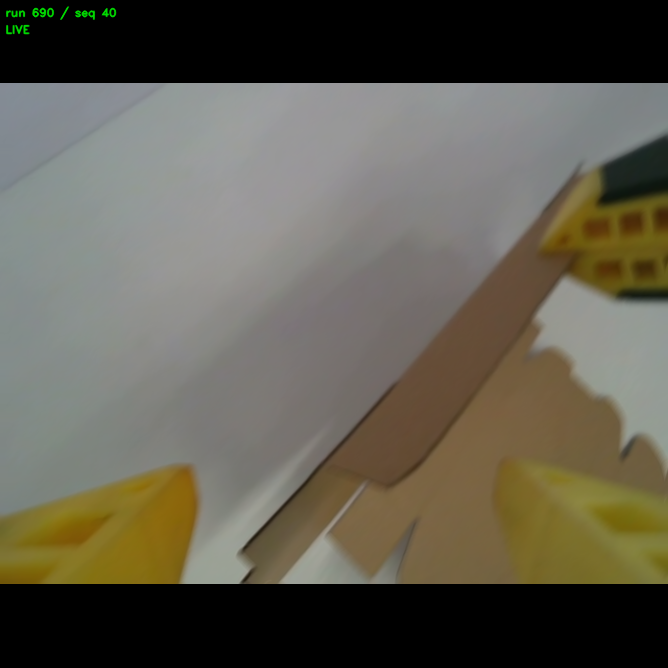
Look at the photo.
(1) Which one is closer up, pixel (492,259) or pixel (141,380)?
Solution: Pixel (141,380)
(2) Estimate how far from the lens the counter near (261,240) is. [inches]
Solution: 14.9 inches
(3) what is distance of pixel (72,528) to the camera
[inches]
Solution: 2.8 inches
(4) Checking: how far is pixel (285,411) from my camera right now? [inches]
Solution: 12.3 inches
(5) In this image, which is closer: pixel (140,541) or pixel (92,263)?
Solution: Pixel (140,541)
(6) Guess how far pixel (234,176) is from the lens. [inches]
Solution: 16.1 inches
